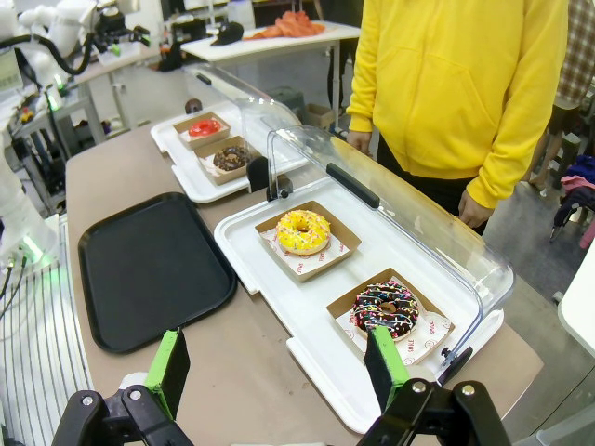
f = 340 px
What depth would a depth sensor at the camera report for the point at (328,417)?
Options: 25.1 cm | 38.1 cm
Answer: 38.1 cm
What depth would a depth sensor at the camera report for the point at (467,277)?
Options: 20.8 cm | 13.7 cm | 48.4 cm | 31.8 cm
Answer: 31.8 cm
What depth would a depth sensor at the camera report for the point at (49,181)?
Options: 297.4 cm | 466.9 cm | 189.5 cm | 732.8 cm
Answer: 189.5 cm
